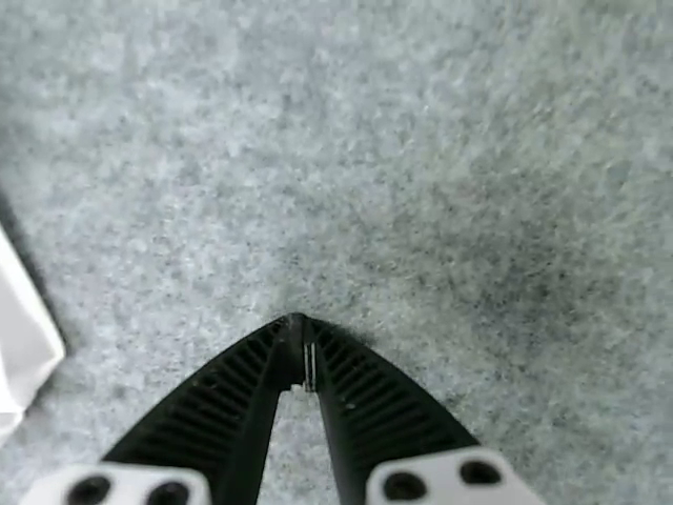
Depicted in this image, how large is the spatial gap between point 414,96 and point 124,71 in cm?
5.8

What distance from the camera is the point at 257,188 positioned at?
0.10 metres

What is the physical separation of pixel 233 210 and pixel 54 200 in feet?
0.13

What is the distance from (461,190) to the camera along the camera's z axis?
0.340 feet

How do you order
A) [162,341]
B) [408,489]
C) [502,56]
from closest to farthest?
[408,489]
[502,56]
[162,341]

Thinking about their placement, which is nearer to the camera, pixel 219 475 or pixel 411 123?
pixel 219 475

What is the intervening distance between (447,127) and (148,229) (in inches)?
2.69

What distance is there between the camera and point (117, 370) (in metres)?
0.12

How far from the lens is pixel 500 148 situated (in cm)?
10.0

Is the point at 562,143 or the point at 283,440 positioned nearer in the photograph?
the point at 562,143

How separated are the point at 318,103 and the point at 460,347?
0.218 feet

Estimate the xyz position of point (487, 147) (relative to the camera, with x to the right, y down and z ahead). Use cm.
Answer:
(3.4, -2.1, 10.0)

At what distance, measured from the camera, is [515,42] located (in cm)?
9.3

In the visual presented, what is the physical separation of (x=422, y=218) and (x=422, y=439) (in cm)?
4.6

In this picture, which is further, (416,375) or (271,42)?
(416,375)

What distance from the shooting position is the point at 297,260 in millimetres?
109

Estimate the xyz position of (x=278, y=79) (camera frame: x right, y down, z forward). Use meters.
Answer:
(-0.009, -0.033, 0.096)

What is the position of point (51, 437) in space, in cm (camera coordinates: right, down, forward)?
(-7.2, 5.0, 12.7)

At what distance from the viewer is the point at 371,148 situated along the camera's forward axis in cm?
10.0

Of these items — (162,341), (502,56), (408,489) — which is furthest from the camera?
(162,341)

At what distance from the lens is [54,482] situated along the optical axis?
0.235 feet

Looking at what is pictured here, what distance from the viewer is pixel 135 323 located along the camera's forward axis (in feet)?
0.38

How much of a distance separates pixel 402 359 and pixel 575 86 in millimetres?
71
